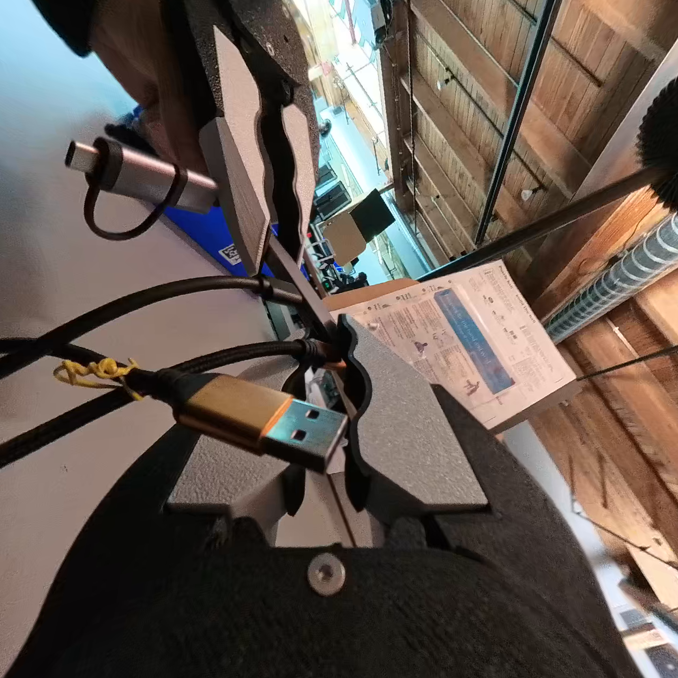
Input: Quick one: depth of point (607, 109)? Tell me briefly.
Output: 2.89 m or so.
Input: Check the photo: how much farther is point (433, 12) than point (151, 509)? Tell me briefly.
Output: Roughly 4.22 m.
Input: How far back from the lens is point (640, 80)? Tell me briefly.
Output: It's roughly 2.56 m from the lens.
